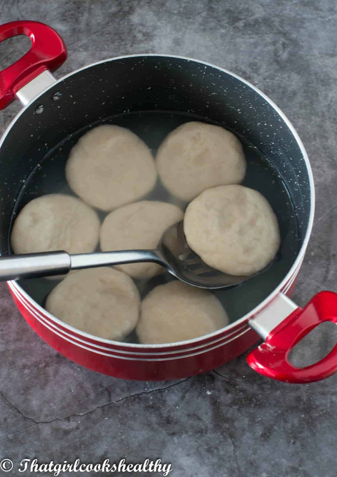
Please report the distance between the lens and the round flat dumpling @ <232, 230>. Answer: I'd say 638 mm.
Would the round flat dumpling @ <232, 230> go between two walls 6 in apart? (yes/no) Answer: yes
